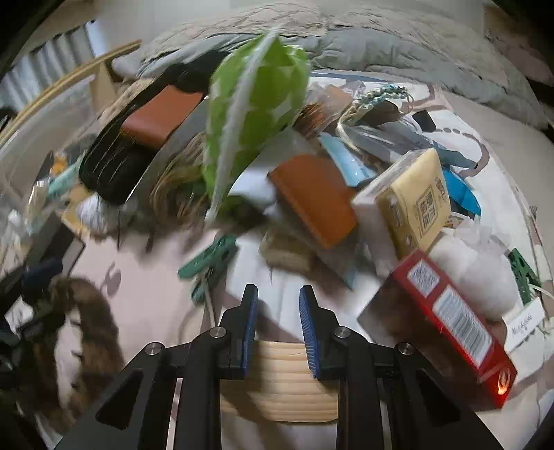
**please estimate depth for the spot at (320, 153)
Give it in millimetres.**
around 151 mm

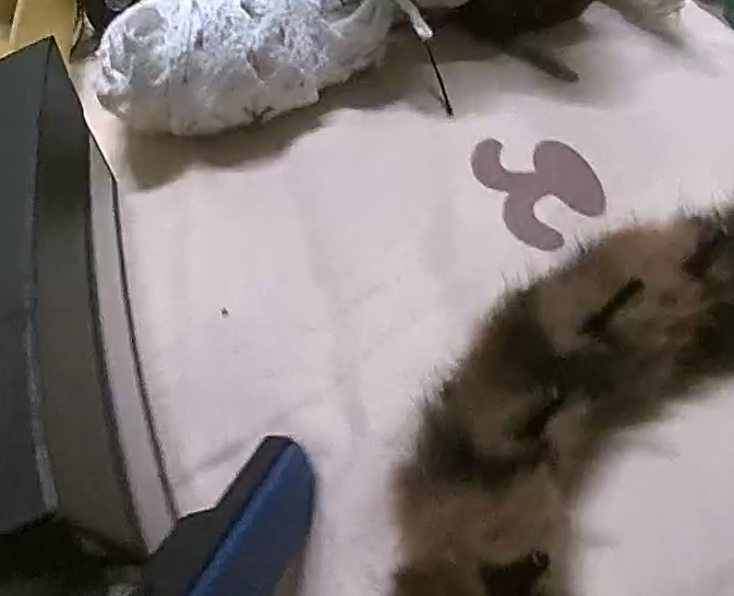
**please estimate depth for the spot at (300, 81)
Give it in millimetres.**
around 160 mm

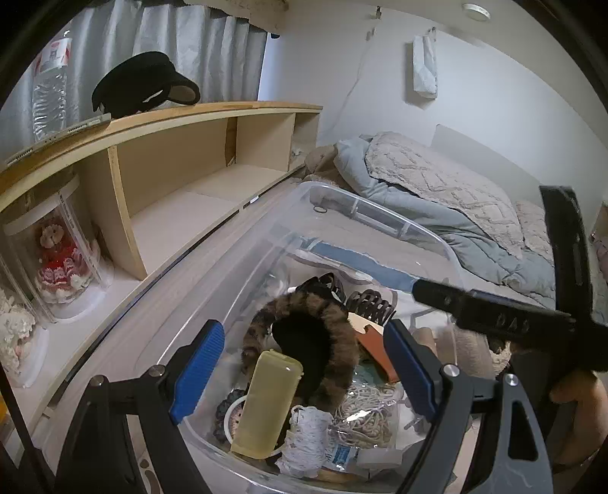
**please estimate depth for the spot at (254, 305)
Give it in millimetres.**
around 386 mm

